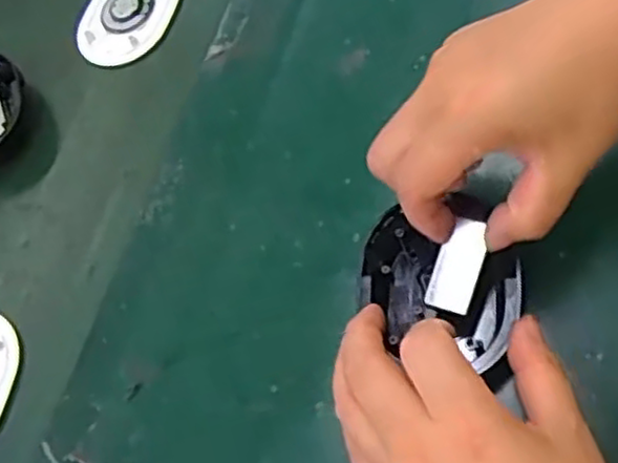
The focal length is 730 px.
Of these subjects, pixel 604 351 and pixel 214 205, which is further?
pixel 214 205

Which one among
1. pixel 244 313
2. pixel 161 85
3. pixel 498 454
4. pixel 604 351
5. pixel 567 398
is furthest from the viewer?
pixel 161 85

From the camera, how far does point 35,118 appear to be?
48.9 cm

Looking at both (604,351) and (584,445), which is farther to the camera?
(604,351)

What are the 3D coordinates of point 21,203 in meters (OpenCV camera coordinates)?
(-0.187, -0.018, 0.466)

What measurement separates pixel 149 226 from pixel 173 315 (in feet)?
0.197

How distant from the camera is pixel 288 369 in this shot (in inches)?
14.27

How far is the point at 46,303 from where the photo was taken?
1.383ft

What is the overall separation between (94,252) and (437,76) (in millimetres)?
231

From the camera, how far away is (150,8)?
1.653ft

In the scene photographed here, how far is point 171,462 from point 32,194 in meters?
0.210

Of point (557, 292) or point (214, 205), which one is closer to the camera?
point (557, 292)

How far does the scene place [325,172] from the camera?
1.334 ft

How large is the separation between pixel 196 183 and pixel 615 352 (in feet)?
0.782

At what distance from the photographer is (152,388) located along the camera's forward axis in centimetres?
37.7

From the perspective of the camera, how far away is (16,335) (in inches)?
16.49

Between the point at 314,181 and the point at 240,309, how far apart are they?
8.2 cm

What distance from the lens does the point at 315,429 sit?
1.137 feet

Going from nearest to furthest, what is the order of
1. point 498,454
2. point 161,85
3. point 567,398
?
point 498,454, point 567,398, point 161,85

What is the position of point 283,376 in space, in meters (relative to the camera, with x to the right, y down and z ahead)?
(-0.013, 0.072, 0.362)

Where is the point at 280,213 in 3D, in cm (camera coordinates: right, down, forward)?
(-1.6, -1.0, 40.2)

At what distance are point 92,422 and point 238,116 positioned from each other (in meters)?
0.192

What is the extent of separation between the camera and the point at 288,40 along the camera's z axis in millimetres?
453
